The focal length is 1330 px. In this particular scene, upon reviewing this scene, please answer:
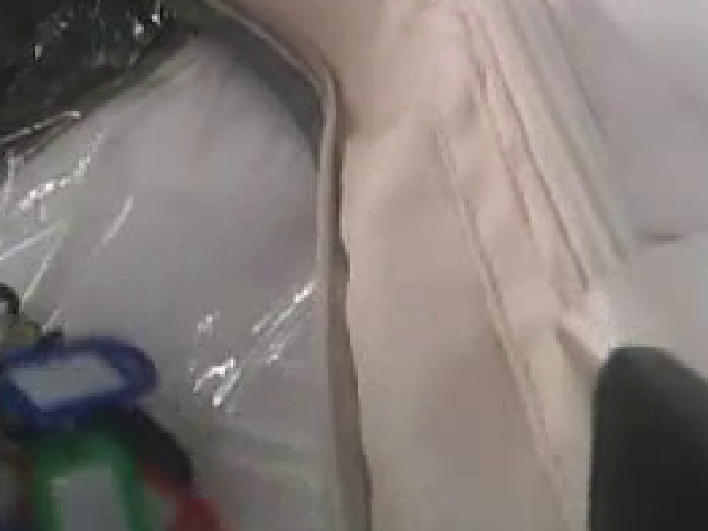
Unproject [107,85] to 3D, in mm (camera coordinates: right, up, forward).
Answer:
(-71, 52, 379)

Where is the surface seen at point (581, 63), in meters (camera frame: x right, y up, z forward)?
(0.042, 0.037, 0.248)

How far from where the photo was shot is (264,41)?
33.4cm

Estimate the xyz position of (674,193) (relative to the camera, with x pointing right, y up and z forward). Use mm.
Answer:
(53, 12, 231)

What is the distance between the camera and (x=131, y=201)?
0.366m

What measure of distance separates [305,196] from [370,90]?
2.23 inches

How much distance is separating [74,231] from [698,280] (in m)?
0.205

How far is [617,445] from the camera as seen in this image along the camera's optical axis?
11.9 cm

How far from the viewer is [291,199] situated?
355mm

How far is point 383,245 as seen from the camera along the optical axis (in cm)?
25.9

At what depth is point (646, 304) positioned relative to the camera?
204mm

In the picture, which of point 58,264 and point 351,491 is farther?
point 58,264

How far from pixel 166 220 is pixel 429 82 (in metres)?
0.114

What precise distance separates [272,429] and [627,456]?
21.1 cm

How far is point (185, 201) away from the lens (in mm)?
363

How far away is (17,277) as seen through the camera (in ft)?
1.177

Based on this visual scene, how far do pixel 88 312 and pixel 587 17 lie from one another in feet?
0.523

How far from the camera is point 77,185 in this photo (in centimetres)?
37.0

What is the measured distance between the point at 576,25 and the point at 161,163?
15.1 cm
